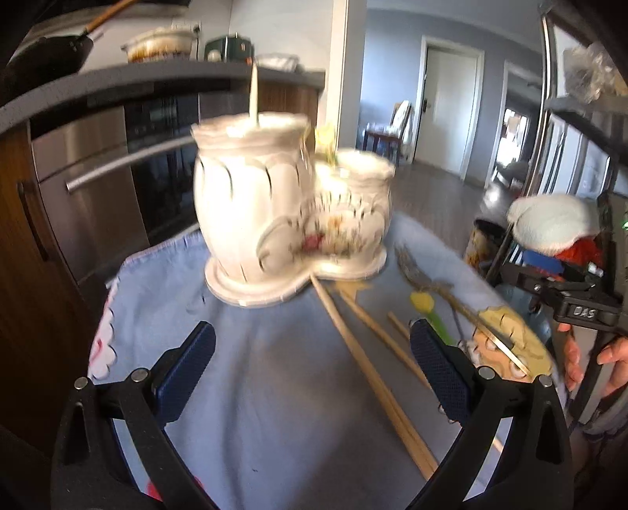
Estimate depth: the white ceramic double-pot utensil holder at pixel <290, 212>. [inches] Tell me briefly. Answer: Maybe 6.2 inches.
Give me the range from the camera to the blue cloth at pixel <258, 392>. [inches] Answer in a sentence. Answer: The camera is 5.7 inches from the blue cloth at pixel <258, 392>.
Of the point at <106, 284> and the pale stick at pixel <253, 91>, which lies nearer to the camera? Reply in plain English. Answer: The pale stick at pixel <253, 91>, by the look of it.
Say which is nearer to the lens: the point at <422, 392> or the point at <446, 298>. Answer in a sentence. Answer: That's the point at <422, 392>.
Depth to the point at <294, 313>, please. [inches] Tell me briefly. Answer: Close to 8.2 inches.
